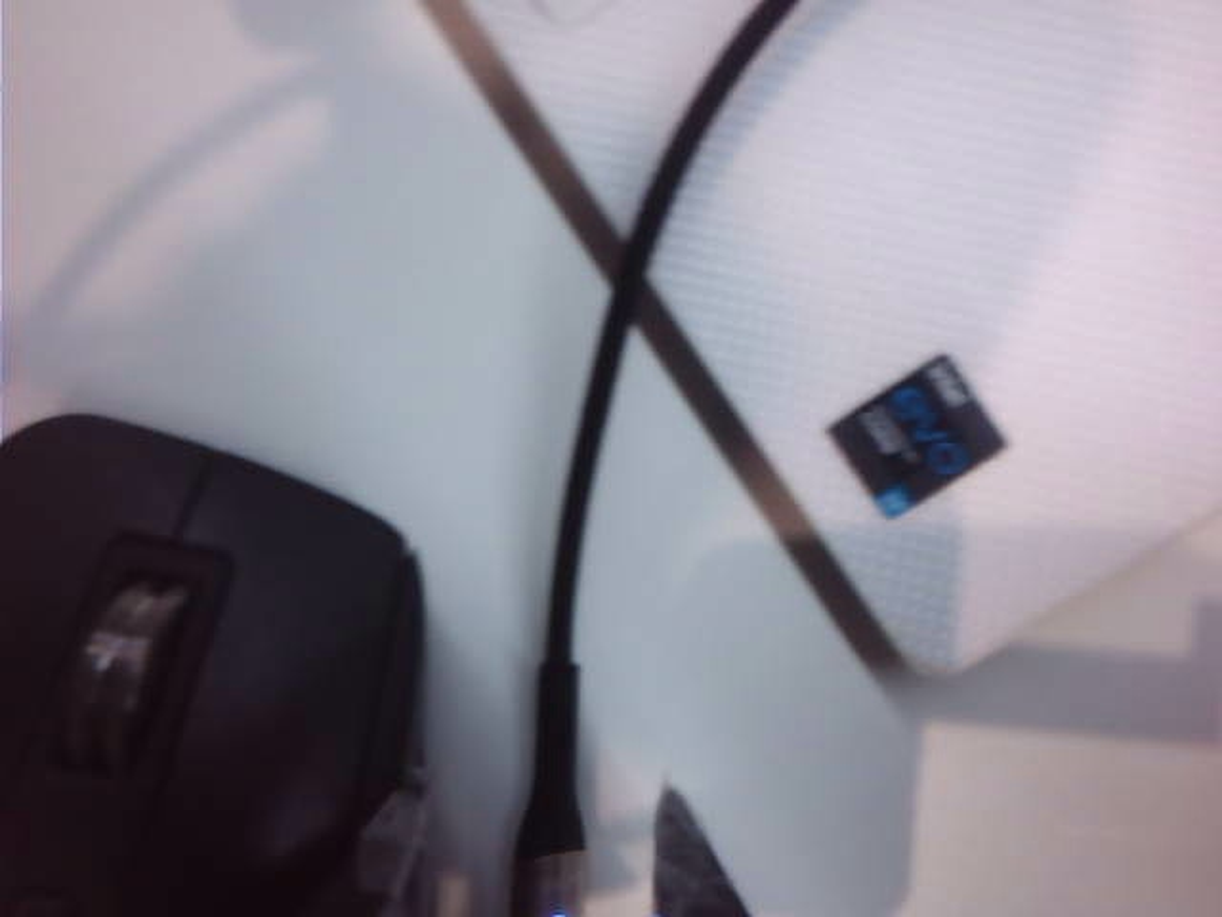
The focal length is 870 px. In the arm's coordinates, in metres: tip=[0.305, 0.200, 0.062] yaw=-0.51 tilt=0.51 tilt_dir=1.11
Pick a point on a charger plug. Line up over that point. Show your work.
Charger plug: pixel (548, 814)
Where the gripper would land: (558, 735)
Gap right in the picture ~ -0.001 m
Gap up in the picture ~ -0.010 m
Picture right, in the arm's axes = (cos(yaw), sin(yaw)) = (cos(-0.51), sin(-0.51)) = (0.873, -0.488)
Picture up, in the arm's axes = (-sin(yaw), cos(yaw)) = (0.488, 0.873)
Move = gap right * picture right + gap up * picture up = -0.001 * (0.873, -0.488) + (-0.010) * (0.488, 0.873) = (-0.006, -0.008) m
Target = tip + move = (0.305, 0.200) + (-0.006, -0.008) = (0.299, 0.192) m
Distance to move = sqrt((-0.006)**2 + (-0.008)**2) = 0.010 m
Lined up to begin with (within 0.02 m)? 0.010 < 0.02, so yes
